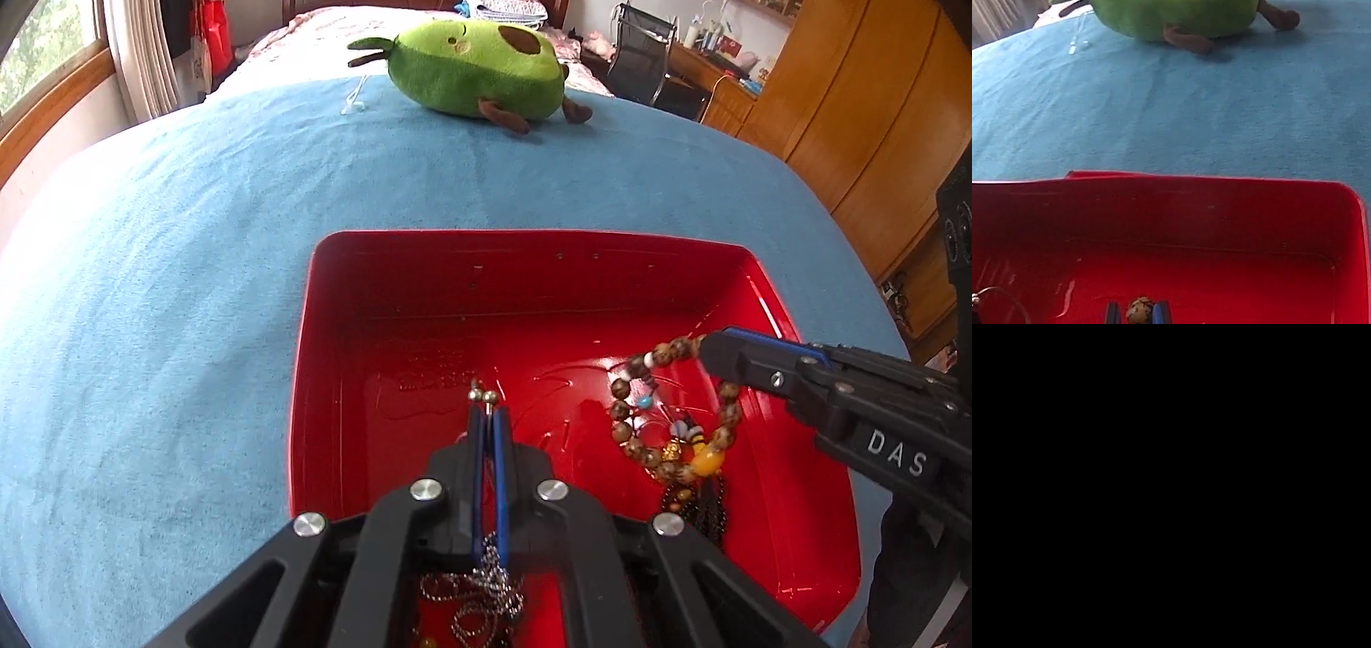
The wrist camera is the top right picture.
<question>Checking: how far is the surface at (x=1131, y=257) from my camera right now? Use m. A rough figure will do.</question>
<answer>around 0.21 m</answer>
<question>From the red tray seen at (x=1354, y=289), how far is the surface at (x=995, y=79)? Use m. A rough figure will do.</question>
<answer>around 0.48 m</answer>
<question>Is the distance from the camera to the red tray seen at (x=1354, y=289) greater than the distance to the surface at (x=1260, y=78)? True or false?</question>
<answer>false</answer>
<question>Can you measure the surface at (x=1260, y=78) to the surface at (x=1250, y=111)? Use m. A rough figure will do.</question>
<answer>around 0.04 m</answer>
